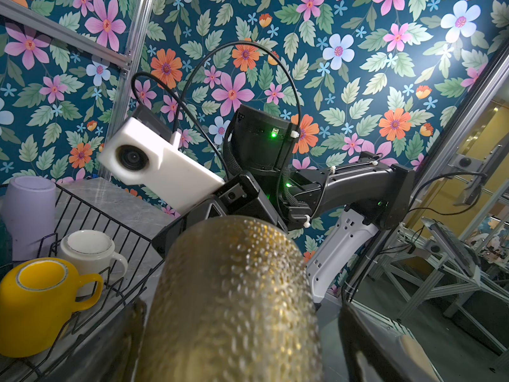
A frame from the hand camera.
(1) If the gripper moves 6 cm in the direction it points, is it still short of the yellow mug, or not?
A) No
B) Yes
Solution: B
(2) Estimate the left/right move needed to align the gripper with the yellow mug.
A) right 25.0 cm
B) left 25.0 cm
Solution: B
